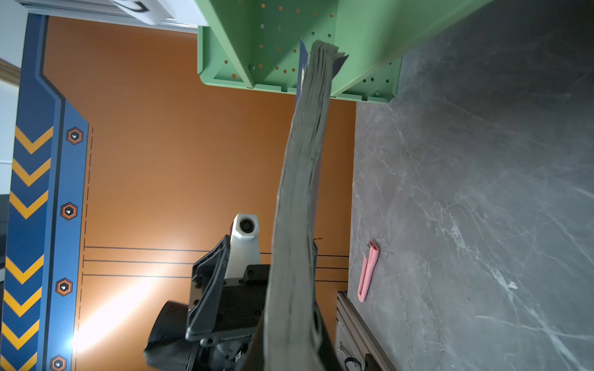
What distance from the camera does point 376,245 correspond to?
1.459 feet

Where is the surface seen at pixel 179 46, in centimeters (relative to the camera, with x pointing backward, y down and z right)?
(-60.9, -38.4, -34.8)

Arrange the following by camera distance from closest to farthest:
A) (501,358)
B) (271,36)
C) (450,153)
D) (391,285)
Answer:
(501,358)
(450,153)
(271,36)
(391,285)

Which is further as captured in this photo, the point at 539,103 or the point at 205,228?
the point at 205,228

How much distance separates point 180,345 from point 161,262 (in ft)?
1.487

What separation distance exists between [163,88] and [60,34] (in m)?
0.312

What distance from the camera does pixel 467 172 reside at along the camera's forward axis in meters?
0.250

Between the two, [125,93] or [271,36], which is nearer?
[271,36]

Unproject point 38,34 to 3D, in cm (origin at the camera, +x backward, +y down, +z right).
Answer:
(-56.5, -39.7, -72.7)

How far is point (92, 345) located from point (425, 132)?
3.121 ft

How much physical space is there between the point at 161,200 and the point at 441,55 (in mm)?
704

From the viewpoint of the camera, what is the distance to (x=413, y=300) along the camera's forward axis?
0.331 metres

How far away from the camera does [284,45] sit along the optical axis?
0.364 meters

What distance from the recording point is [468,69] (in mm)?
253

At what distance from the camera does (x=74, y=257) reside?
1.915 ft

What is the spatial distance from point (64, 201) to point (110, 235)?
153 mm

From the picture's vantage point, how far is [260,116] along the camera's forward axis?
0.639 meters

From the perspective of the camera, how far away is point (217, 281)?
7.11 inches

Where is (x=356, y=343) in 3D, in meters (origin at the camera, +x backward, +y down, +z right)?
(-0.517, 0.348, 0.140)

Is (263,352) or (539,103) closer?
(263,352)

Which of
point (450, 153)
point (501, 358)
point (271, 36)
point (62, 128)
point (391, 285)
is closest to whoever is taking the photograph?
point (501, 358)

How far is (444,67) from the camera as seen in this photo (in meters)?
0.290

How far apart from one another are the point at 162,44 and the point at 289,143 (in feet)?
2.451
